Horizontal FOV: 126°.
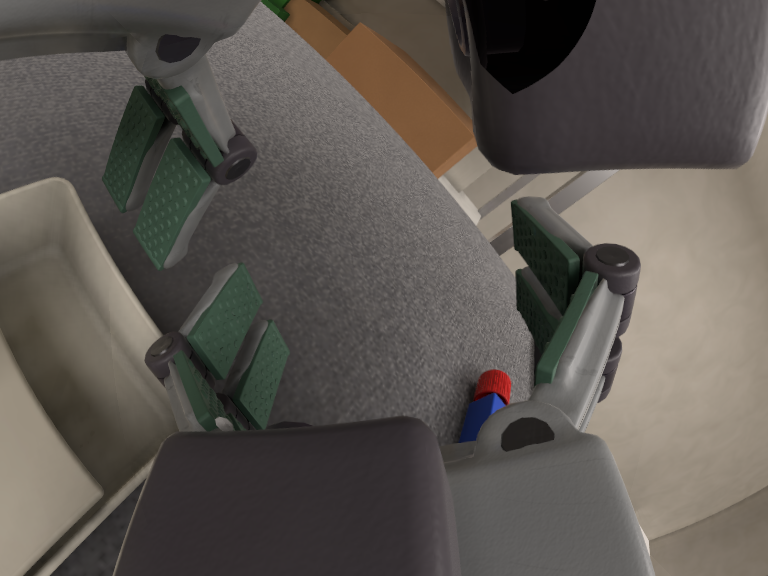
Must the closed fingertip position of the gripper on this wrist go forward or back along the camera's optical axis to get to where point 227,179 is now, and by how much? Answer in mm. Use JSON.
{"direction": "back", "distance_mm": 42}

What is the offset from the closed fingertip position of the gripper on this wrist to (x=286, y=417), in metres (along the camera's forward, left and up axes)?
(0.043, 0.055, -0.071)

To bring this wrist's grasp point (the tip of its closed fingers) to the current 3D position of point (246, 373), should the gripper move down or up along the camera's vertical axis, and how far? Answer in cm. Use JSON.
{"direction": "down", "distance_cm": 3.1}

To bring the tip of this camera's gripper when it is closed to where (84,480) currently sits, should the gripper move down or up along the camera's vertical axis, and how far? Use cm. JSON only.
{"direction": "down", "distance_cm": 5.0}

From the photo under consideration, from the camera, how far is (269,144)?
1.021 ft

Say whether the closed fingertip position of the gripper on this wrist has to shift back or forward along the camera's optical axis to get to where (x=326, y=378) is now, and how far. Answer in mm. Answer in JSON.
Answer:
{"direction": "forward", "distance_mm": 79}

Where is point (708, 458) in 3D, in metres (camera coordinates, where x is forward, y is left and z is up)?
(2.617, -4.016, -2.110)

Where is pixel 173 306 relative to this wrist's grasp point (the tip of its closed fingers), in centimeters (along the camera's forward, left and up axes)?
(2.8, 11.4, -0.9)

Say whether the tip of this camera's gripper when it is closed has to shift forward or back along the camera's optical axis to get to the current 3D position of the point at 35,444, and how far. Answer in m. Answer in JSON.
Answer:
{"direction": "back", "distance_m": 0.084}

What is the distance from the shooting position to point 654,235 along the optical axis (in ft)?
7.230

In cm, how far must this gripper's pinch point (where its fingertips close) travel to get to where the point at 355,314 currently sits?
13.7

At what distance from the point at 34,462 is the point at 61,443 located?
0.035ft

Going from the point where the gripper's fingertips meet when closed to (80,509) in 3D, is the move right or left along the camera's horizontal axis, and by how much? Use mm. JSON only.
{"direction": "left", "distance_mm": 79}

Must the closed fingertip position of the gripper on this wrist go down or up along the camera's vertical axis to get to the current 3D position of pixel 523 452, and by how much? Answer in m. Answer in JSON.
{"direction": "down", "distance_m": 0.022}

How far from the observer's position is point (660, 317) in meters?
2.411

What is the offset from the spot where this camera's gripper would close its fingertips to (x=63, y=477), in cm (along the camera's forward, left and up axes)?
(-8.2, 8.4, -4.8)

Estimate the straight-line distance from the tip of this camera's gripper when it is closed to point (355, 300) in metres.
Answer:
0.145

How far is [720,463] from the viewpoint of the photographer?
100.82 inches

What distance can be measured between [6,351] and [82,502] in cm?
4.7
